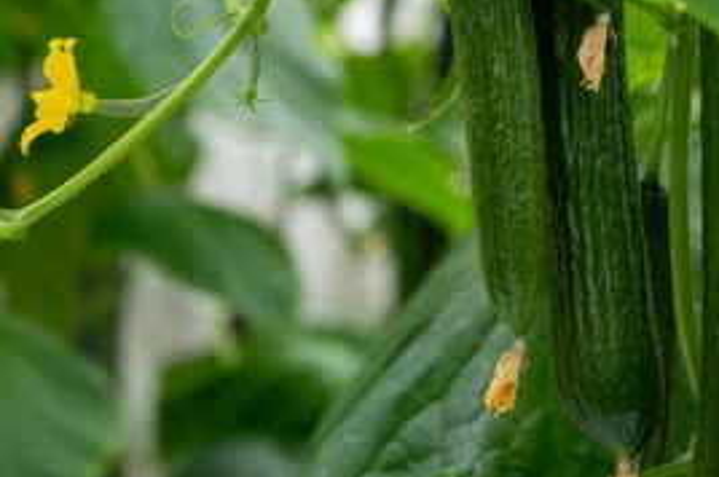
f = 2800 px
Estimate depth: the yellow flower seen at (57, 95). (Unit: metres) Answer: Estimated at 1.015 metres.
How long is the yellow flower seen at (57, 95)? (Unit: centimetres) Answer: About 4.4 centimetres, I think.
